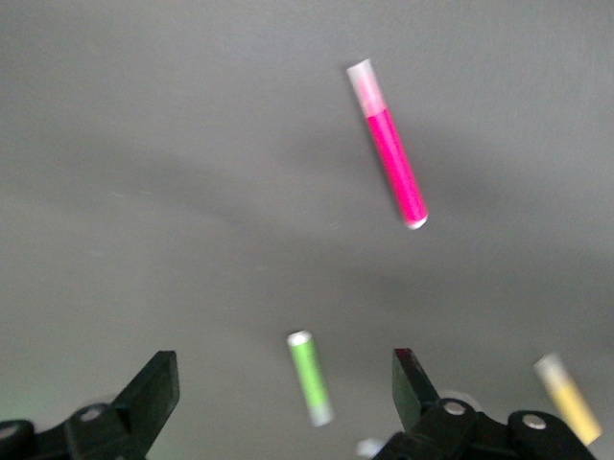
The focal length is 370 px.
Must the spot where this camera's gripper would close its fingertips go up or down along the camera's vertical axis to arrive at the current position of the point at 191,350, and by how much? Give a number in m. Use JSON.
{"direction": "down", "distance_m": 0.065}

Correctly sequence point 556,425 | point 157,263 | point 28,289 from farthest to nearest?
point 28,289 → point 157,263 → point 556,425

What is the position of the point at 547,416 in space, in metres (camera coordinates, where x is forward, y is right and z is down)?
(0.098, 0.063, 0.048)

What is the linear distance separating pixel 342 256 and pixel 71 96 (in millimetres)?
253

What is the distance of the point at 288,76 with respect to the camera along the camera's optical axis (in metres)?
0.266

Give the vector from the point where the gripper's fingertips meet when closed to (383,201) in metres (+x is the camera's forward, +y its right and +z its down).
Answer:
(0.140, 0.070, -0.089)

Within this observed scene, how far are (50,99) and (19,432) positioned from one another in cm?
28.0

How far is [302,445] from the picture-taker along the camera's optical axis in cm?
46.9

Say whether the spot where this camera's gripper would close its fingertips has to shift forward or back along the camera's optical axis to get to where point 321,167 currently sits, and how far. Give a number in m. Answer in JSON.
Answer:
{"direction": "forward", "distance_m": 0.132}

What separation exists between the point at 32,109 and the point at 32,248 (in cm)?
14.1

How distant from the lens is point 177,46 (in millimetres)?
263

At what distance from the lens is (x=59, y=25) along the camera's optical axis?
0.263 m

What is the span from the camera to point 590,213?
294 millimetres

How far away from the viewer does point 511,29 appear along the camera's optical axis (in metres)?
0.240

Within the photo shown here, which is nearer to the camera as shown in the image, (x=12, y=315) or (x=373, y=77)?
(x=373, y=77)

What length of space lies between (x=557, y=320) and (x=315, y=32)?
33.0 centimetres

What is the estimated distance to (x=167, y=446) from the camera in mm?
497

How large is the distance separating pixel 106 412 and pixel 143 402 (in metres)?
0.015

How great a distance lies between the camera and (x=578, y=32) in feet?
0.781

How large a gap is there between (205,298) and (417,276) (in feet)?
0.674

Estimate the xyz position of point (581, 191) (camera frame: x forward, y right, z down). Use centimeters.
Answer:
(28.6, 21.1, -3.3)

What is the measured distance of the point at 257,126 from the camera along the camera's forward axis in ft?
0.934

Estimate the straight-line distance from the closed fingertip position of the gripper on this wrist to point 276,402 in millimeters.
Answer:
303

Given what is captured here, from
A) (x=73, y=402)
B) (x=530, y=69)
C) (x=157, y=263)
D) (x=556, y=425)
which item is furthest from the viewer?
(x=73, y=402)

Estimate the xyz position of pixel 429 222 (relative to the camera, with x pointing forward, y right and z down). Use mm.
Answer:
(310, 100, -9)

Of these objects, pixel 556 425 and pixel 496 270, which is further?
pixel 496 270

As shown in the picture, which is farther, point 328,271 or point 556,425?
point 328,271
